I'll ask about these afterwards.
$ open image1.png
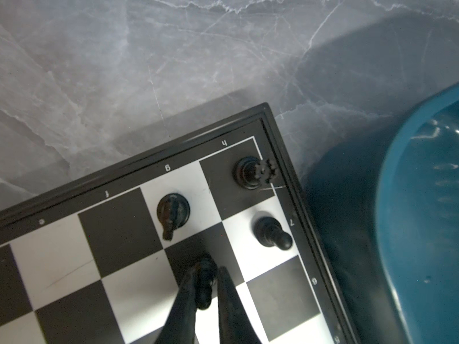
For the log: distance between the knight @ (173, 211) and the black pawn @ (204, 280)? Approximately 3.7 cm.
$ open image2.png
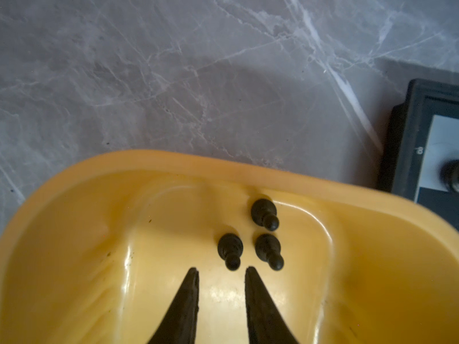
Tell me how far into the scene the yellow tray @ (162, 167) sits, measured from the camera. The depth is 5.7 cm.
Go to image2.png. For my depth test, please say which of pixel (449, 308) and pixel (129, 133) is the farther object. It would be pixel (129, 133).
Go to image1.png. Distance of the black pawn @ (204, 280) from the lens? Approximately 9.1 cm.
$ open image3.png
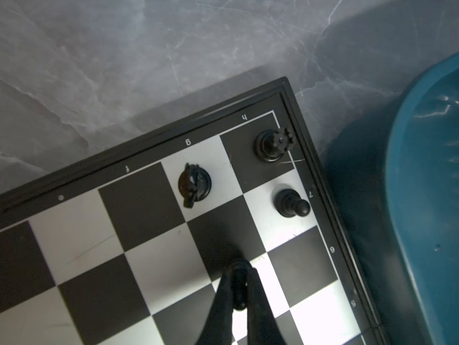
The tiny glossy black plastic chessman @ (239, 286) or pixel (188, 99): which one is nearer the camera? the tiny glossy black plastic chessman @ (239, 286)
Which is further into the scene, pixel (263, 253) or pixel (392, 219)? Pixel (263, 253) is deeper.
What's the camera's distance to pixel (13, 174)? I'd estimate 12.6 cm.
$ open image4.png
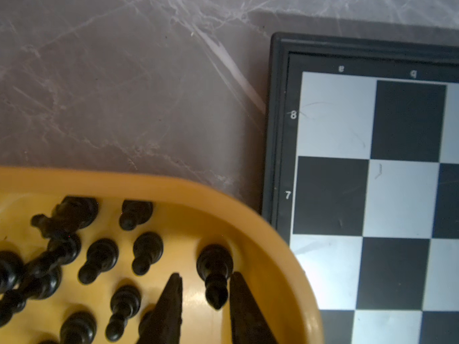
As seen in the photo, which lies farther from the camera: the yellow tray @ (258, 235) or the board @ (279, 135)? Looks like the board.
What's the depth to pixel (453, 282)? The camera is 13.0 cm from pixel (453, 282).
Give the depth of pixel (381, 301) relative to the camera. I'd estimate 12.5 cm.
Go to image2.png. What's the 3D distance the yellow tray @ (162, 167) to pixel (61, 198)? Around 3.4 cm.
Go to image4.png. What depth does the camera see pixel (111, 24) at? About 10.7 cm.
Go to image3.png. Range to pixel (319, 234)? It's roughly 11.7 cm from the lens.
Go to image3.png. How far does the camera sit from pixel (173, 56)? It's 13.2 cm away.
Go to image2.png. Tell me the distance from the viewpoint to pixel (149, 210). 12.0 cm.
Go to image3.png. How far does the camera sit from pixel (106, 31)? Depth: 12.9 cm.
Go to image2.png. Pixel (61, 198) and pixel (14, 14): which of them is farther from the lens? Pixel (14, 14) is further.
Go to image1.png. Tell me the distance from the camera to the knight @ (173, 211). The knight @ (173, 211) sits about 7.9 cm away.
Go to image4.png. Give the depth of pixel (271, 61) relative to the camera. I'd estimate 10.1 cm.
